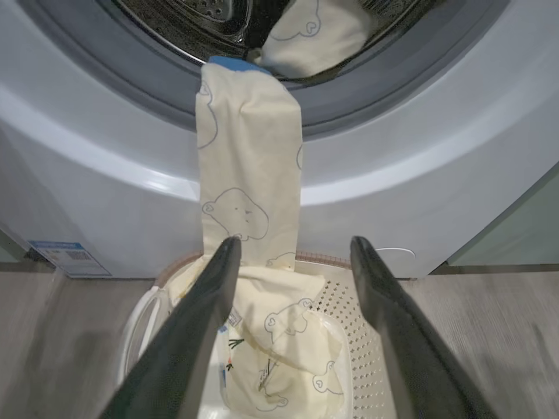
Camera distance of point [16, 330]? approximately 45.6 centimeters
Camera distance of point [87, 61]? approximately 20.7 centimeters
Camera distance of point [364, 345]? approximately 37.6 centimeters
